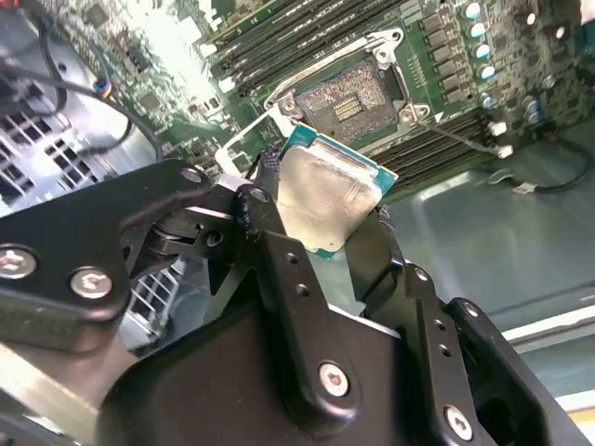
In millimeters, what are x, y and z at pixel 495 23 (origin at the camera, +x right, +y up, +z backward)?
(126, 125, -230)

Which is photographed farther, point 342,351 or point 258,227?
point 258,227

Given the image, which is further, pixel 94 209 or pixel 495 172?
pixel 495 172

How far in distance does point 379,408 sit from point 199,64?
24.2 centimetres

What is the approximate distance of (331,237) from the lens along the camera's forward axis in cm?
15.9

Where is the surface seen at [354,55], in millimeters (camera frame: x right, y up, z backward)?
(39, 109, -241)

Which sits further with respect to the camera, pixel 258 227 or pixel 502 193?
pixel 502 193

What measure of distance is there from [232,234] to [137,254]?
0.028m

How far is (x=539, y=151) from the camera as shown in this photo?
267 millimetres

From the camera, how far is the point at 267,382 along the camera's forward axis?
0.063 m

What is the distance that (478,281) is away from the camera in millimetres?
217

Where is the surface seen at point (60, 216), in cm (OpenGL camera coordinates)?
(-4.4, 0.1, -6.9)

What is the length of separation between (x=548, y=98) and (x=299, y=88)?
17.6 centimetres

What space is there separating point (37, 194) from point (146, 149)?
0.085 metres

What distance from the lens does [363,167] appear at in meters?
0.140

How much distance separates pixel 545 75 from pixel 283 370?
0.921ft

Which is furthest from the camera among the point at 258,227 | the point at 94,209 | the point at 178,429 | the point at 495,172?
the point at 495,172

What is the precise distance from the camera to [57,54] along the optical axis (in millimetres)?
256

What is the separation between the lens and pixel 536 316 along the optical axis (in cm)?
18.2

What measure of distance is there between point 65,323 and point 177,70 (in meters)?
0.233

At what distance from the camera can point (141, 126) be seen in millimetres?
265

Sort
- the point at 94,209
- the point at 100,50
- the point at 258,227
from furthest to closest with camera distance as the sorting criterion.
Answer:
the point at 100,50 → the point at 258,227 → the point at 94,209

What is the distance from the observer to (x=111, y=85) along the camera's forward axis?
242 mm
